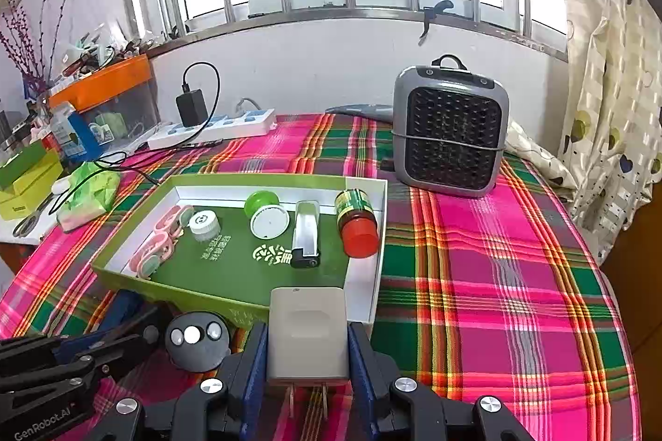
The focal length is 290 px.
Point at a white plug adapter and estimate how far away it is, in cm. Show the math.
Position in the image: (308, 335)
Endpoints: (268, 336), (347, 336)
Size in the image = 347 - 268 = 79 px
Actual size ≈ 3.1 cm
Depth = focal length · actual size / size in the image = 290 · 3.1 / 79 = 11.4 cm
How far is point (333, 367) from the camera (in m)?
0.102
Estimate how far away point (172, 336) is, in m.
0.169
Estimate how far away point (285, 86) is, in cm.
57.8
